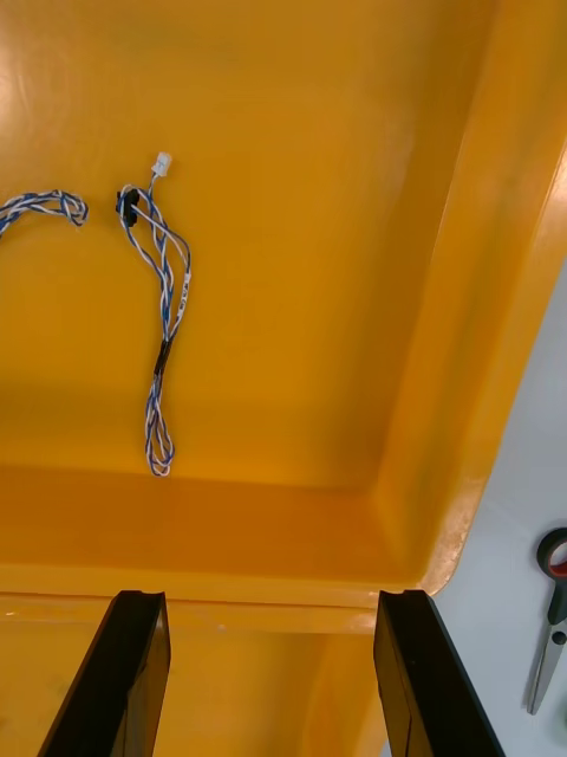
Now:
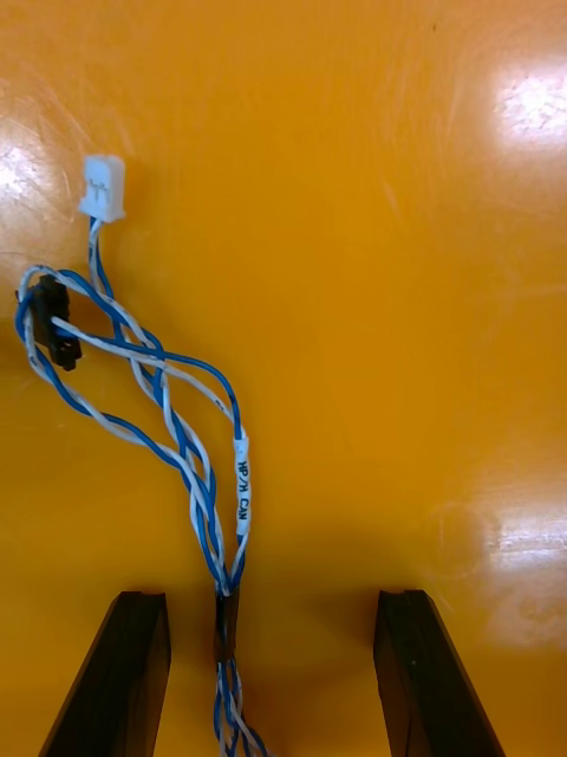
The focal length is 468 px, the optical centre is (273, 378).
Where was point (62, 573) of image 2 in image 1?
[95, 318]
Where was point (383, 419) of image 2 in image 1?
[245, 280]
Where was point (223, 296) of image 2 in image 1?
[195, 215]
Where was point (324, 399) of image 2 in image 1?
[224, 266]
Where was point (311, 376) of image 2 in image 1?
[221, 255]
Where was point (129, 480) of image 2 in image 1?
[137, 281]
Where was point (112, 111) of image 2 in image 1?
[171, 137]
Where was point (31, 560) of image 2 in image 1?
[83, 309]
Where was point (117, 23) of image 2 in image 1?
[180, 109]
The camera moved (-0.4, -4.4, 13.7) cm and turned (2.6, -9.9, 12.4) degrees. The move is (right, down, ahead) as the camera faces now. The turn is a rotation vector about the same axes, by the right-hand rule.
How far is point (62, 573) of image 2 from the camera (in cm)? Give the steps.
In image 1: (95, 318)
Lens distortion: small
Corrected for the turn = (95, 318) rotated by (-2.6, 9.9, -12.4) degrees = (177, 371)
Shift in y = 371 - 573 = -202 px
Pixels from centre = 371 - 378 = -7 px
Depth = (focal length × move down - pixels from centre × move ahead) / shift = (468 × (-4.4) - (-7) × 13.7) / (-202) = (-2059.2 - (-95.9)) / (-202) = -1963.3 / (-202) = 9.7 cm
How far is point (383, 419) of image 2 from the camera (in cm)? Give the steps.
In image 1: (245, 280)
Lens distortion: small
Corrected for the turn = (245, 280) rotated by (-2.6, 9.9, -12.4) degrees = (307, 301)
Shift in y = 301 - 419 = -118 px
Pixels from centre = 301 - 378 = -77 px
Depth = (focal length × move down - pixels from centre × move ahead) / shift = (468 × (-4.4) - (-77) × 13.7) / (-118) = (-2059.2 - (-1054.9)) / (-118) = -1004.3 / (-118) = 8.5 cm
